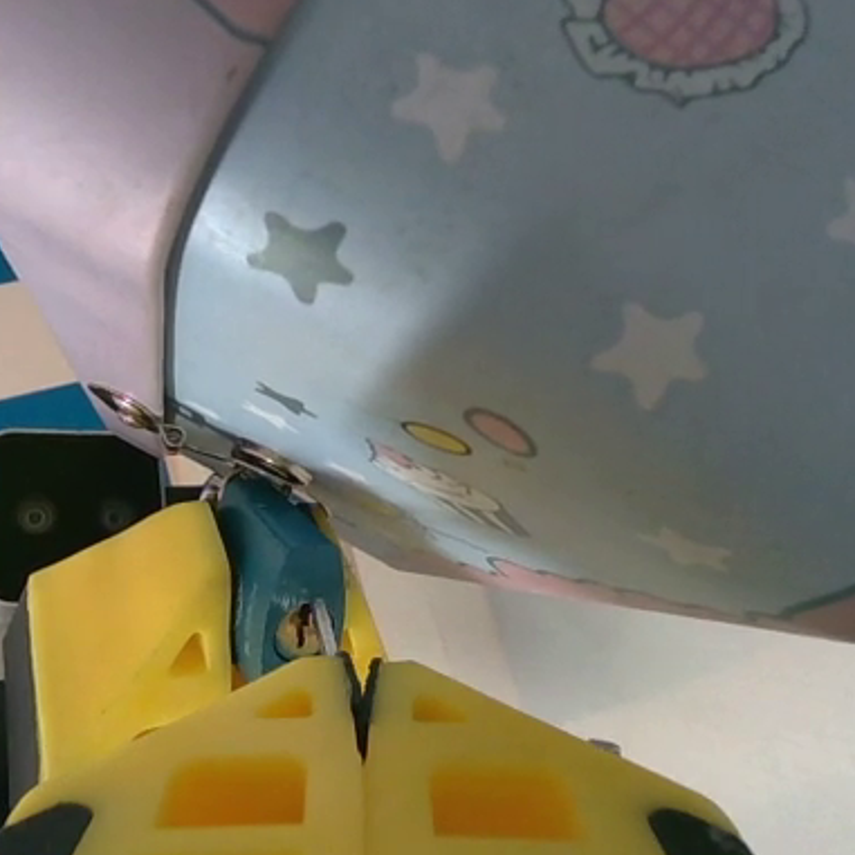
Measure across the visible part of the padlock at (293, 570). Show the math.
Physical size ≈ 1.5 cm
Endpoints: (235, 579), (344, 564)
Apparent size = √((344 − 235)² + (579 − 564)²) = 110 px
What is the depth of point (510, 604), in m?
0.39
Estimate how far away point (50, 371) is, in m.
0.80
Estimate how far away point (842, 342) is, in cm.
6.1
